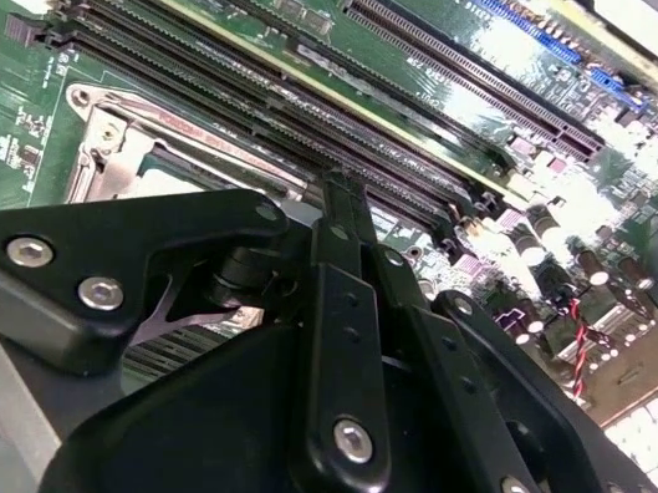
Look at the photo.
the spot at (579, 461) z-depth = 3.6 in.
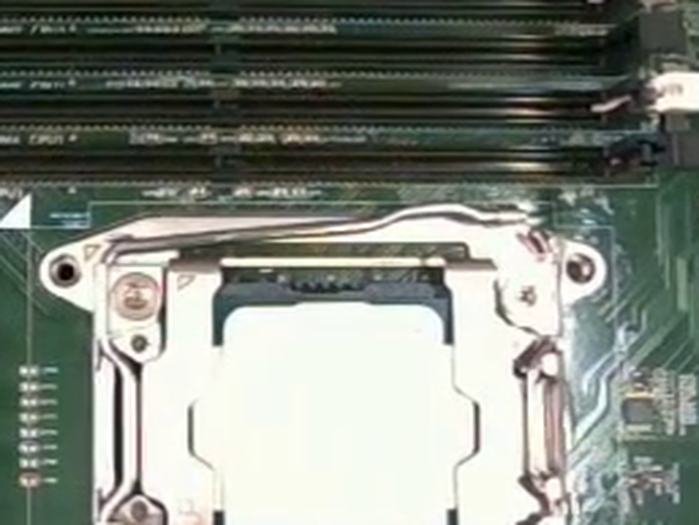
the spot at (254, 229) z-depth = 7.7 in.
